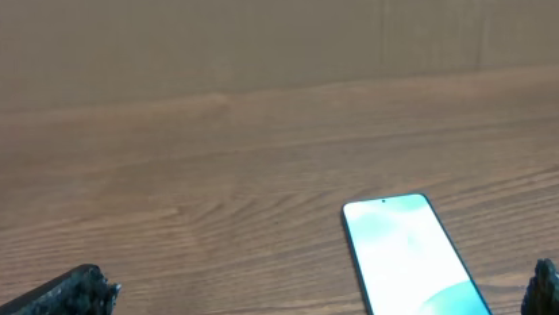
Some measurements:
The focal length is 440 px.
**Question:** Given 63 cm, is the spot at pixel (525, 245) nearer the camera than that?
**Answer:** yes

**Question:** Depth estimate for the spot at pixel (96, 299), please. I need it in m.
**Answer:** 0.098

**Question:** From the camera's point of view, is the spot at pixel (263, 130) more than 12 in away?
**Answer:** yes

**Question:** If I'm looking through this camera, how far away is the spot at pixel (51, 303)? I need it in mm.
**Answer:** 83

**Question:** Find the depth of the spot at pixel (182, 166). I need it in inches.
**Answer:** 18.3

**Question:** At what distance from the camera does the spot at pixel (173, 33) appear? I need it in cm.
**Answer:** 58.3

